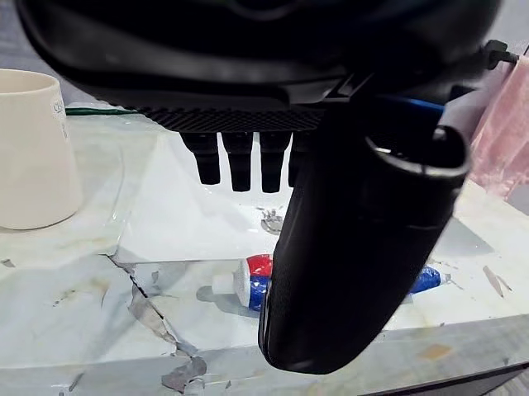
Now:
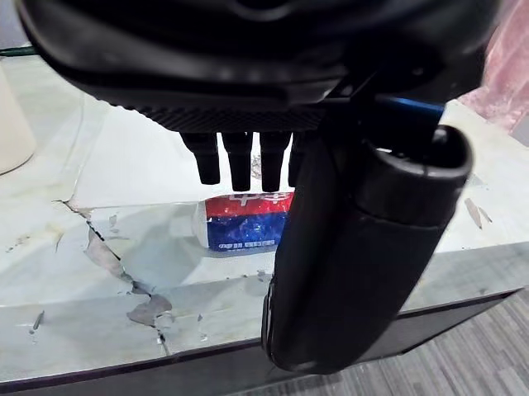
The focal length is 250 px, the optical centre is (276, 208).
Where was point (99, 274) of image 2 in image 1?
[142, 333]
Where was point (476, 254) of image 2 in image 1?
[501, 323]
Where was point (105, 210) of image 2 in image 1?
[148, 266]
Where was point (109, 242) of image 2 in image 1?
[152, 299]
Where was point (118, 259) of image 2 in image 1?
[161, 317]
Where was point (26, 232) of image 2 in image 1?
[72, 285]
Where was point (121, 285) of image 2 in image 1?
[164, 345]
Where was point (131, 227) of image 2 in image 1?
[172, 284]
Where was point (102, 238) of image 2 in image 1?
[145, 295]
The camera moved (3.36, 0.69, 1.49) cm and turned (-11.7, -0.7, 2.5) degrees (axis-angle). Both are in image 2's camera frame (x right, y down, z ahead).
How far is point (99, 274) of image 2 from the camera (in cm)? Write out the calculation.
In image 1: (142, 333)
Lens distortion: small
With the camera's turn undone = (142, 333) rotated by (11.7, 0.7, -2.5) degrees = (160, 279)
Disparity in x = 160 − 99 = 61 px
Pixels from centre = 160 − 276 = -116 px
Depth = (focal length × move right − pixels from centre × move ahead) / disparity = (250 × 3.36 − (-116) × 1.49) / 61 = (840 − (-172.84)) / 61 = 1012.84 / 61 = 16.6 cm
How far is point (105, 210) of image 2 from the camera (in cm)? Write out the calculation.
In image 1: (148, 266)
Lens distortion: small
With the camera's turn undone = (148, 266) rotated by (11.7, 0.7, -2.5) degrees = (157, 219)
Disparity in x = 157 − 105 = 52 px
Pixels from centre = 157 − 276 = -119 px
Depth = (focal length × move right − pixels from centre × move ahead) / disparity = (250 × 3.36 − (-119) × 1.49) / 52 = (840 − (-177.31)) / 52 = 1017.31 / 52 = 19.6 cm
